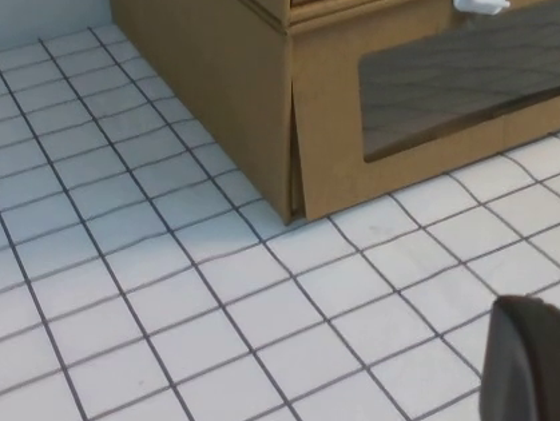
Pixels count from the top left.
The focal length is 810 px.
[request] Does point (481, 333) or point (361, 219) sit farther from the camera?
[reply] Point (361, 219).
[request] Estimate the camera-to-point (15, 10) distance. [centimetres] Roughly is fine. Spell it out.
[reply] Seventy centimetres.
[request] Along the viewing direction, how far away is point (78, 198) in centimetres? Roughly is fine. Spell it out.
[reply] Fifty-four centimetres.
